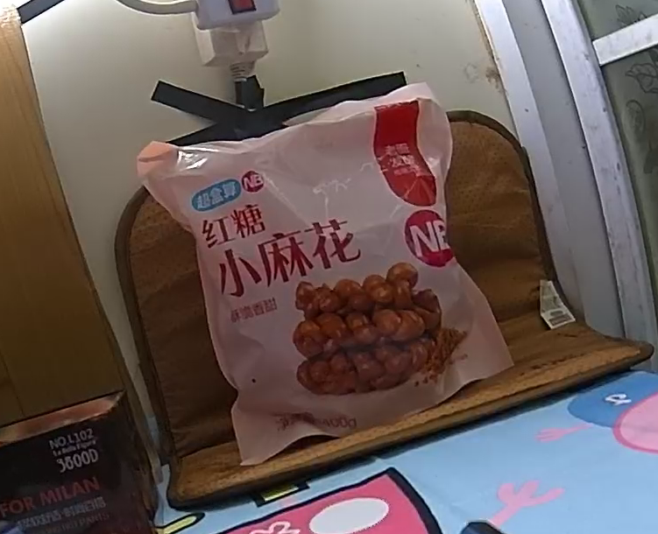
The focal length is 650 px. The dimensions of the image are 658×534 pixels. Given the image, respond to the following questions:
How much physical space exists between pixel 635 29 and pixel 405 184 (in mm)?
250

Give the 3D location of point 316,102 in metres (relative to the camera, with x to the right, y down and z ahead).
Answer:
(-0.008, -0.140, 0.545)

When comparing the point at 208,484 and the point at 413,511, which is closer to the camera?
the point at 413,511

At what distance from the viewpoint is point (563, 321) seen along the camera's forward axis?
561 millimetres

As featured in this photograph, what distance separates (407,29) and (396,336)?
1.007 feet

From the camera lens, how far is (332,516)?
30.7 centimetres

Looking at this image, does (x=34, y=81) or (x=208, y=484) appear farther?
(x=34, y=81)

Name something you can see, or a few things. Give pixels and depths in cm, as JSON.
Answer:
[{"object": "brown woven cushion", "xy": [536, 328], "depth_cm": 55.5}]

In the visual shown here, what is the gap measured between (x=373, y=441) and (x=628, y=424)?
15.1cm

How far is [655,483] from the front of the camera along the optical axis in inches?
9.73

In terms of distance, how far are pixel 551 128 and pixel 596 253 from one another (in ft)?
0.399

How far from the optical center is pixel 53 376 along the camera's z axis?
1.557 ft

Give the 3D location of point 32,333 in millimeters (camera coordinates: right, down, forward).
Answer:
(-228, 47, 467)

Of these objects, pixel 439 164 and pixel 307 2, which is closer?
pixel 439 164

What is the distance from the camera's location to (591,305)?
583 millimetres

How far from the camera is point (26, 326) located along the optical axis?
0.464 m

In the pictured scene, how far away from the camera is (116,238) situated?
19.41 inches

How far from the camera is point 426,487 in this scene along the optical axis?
31.4 cm
